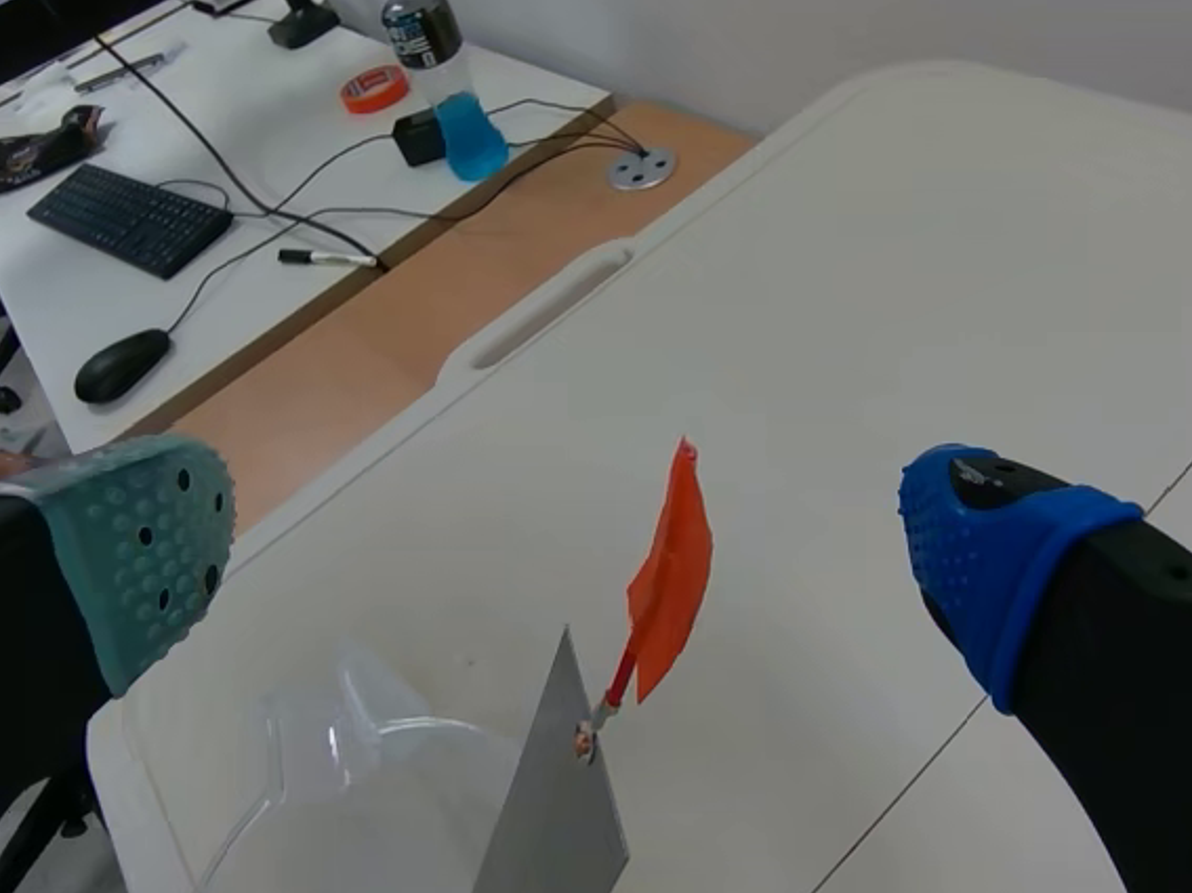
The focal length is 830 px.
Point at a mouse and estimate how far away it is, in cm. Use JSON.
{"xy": [118, 364], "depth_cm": 82.3}
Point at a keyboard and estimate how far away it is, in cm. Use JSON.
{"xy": [152, 227], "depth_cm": 100.4}
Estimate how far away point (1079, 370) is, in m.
0.32
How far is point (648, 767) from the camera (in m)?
0.27
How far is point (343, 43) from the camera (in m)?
1.26
